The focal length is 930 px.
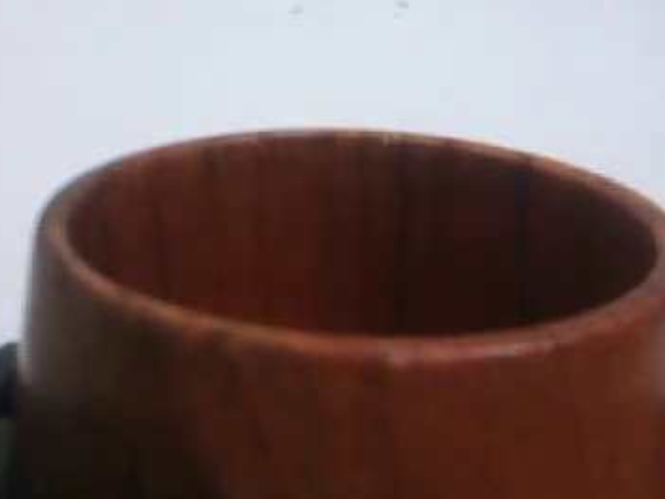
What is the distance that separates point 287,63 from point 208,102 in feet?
0.111

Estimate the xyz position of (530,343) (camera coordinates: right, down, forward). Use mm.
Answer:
(15, 7, 73)

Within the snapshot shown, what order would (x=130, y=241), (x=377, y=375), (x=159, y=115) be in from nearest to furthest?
(x=377, y=375), (x=130, y=241), (x=159, y=115)

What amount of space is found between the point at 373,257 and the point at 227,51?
0.188 metres

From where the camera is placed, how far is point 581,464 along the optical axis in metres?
0.077

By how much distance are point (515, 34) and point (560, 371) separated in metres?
0.257

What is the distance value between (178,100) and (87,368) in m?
0.210

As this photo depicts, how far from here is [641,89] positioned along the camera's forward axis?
0.287 m

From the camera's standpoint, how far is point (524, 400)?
0.238 feet

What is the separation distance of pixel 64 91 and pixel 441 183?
0.186 m

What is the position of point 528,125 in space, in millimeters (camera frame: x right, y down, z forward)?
(58, -37, 272)

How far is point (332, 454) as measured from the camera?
0.070 m

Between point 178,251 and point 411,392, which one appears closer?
point 411,392

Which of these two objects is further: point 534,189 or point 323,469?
point 534,189

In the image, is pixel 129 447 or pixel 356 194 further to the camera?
pixel 356 194

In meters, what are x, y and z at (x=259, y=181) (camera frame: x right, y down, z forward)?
(-0.010, -0.009, 0.125)

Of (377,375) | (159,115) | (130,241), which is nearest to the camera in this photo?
(377,375)

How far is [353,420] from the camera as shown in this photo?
0.229 feet

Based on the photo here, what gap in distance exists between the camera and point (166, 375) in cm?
7.3

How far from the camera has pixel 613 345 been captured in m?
0.077

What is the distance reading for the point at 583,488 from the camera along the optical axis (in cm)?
7.7

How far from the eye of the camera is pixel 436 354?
7.0 centimetres
